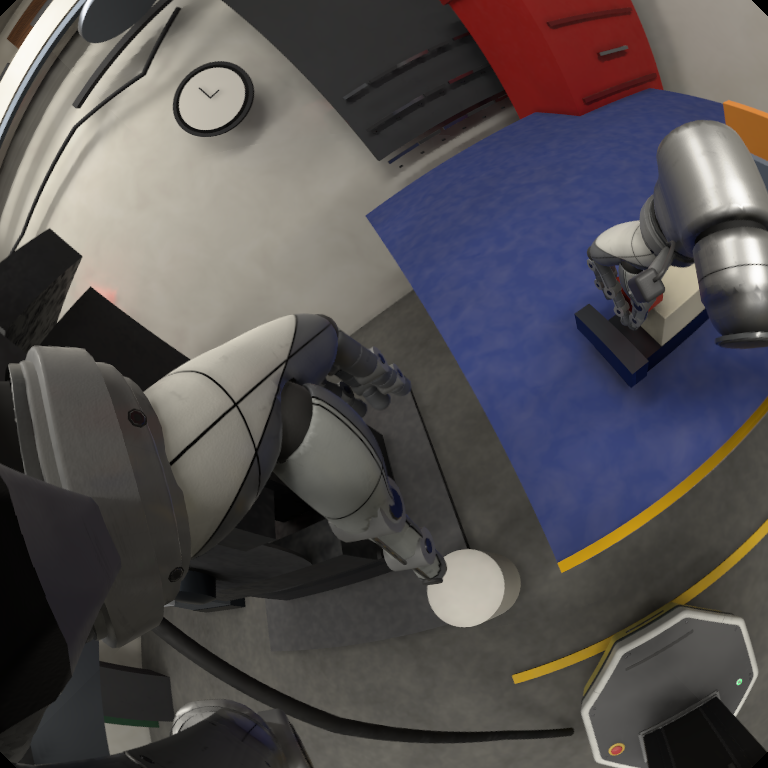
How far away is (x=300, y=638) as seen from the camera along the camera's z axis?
1273mm

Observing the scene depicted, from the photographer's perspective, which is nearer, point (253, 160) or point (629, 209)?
point (629, 209)

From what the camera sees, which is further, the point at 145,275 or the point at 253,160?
the point at 145,275

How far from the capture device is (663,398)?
0.324 m

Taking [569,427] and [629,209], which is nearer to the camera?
[569,427]

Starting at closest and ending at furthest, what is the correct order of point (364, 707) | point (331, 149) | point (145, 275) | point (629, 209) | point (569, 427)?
1. point (569, 427)
2. point (629, 209)
3. point (364, 707)
4. point (331, 149)
5. point (145, 275)

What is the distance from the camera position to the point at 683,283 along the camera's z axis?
0.277 metres

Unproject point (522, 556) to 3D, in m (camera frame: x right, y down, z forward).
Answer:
(0.526, 0.655, 1.017)

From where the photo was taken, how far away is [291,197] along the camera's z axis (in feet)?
5.433

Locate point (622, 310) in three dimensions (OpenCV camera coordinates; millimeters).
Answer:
(278, -86, 295)

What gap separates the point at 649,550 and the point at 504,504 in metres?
0.625

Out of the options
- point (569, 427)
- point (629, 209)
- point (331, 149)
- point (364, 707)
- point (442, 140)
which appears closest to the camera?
point (569, 427)

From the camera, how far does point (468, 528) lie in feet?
3.965

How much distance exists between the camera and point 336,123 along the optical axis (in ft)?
4.563

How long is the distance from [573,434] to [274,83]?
206.2 cm

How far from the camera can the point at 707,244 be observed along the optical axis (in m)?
0.102

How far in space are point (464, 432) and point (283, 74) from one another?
216.3cm

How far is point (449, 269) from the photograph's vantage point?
74.5cm

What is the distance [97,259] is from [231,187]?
1.132 meters

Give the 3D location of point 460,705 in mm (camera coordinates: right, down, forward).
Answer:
(297, 1247, 768)

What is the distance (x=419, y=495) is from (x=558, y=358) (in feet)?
3.540

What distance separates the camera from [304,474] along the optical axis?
0.086 metres

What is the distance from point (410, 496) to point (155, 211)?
7.305ft
